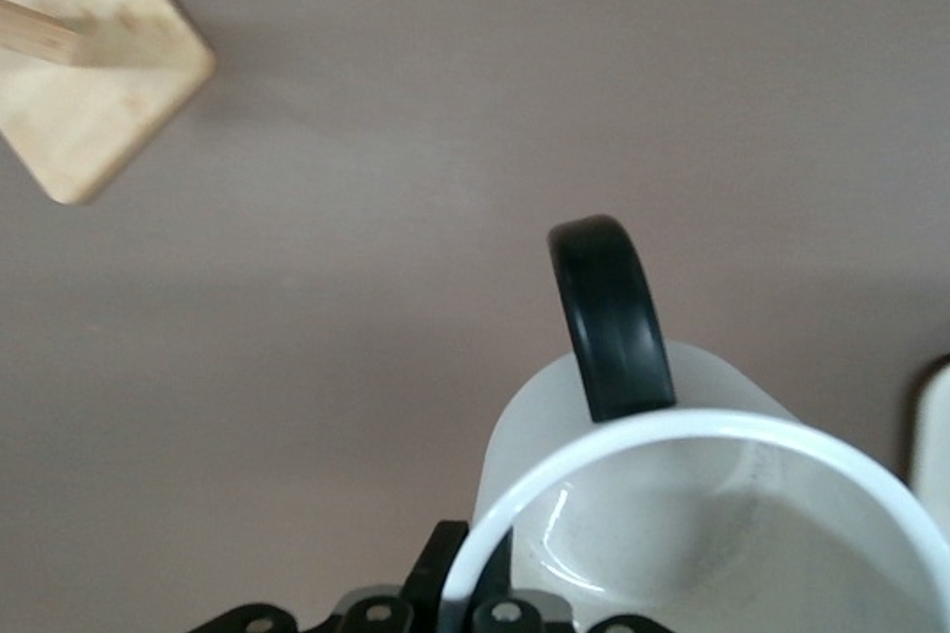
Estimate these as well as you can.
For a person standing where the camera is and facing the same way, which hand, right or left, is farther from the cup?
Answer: left
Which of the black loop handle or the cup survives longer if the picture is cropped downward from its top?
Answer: the cup
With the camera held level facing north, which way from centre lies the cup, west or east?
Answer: east
